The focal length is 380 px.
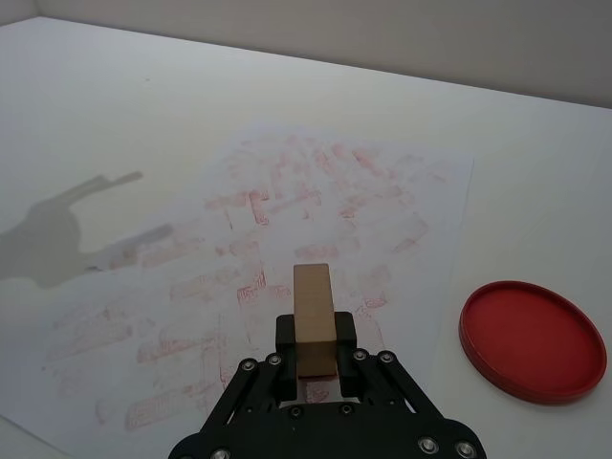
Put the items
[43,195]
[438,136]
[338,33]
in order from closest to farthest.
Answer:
[43,195]
[438,136]
[338,33]

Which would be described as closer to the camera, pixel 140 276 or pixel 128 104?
pixel 140 276

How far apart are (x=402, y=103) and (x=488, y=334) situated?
270mm

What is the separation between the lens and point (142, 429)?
0.164 m

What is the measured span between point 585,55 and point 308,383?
0.396 meters

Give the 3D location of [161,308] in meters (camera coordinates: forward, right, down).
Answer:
(0.212, -0.081, 0.044)

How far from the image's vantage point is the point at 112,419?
0.168 m

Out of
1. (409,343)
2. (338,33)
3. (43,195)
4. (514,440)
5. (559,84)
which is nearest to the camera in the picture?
(514,440)

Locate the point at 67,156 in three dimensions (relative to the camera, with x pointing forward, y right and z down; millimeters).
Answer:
(335, -213, -66)

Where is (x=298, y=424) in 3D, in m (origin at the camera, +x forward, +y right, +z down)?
(0.105, -0.002, 0.055)

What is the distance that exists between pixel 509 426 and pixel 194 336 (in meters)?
0.153

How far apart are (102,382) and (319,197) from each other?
7.02 inches

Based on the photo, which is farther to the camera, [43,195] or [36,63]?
[36,63]

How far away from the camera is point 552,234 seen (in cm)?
24.4

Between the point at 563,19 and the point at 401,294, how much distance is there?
0.321 meters

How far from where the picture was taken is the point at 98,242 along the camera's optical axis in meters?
0.253

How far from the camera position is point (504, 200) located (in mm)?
271

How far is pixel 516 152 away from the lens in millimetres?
314

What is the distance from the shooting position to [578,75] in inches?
14.35

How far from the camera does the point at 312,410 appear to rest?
0.360 feet

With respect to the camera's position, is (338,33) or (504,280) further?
(338,33)

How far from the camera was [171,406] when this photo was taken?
171 millimetres

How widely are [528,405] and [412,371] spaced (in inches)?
2.00
